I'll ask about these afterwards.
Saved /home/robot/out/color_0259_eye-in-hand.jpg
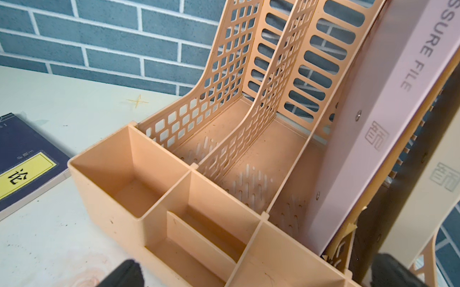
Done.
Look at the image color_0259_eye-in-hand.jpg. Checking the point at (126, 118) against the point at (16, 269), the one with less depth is the point at (16, 269).
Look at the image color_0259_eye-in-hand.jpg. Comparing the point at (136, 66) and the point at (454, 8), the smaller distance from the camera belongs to the point at (454, 8).
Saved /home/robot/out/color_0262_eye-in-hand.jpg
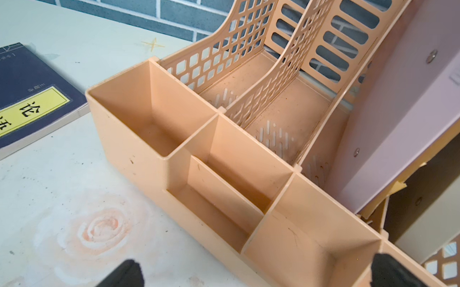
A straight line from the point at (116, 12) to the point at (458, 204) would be 495 mm long.
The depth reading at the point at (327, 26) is 353 mm.
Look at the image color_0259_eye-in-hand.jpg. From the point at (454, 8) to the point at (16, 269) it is 366 mm.
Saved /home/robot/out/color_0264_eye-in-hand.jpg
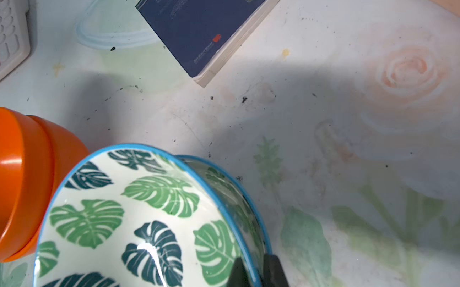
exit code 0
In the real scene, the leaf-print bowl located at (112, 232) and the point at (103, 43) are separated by 228 mm, point to point.
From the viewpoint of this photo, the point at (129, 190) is 143 mm away.
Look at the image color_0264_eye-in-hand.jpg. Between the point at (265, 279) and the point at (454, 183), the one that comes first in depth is the point at (265, 279).
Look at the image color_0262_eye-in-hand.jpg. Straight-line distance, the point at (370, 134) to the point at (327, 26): 236 mm.
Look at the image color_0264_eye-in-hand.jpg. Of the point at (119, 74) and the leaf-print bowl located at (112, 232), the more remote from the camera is the point at (119, 74).
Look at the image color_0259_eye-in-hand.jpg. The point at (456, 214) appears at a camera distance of 361 mm.
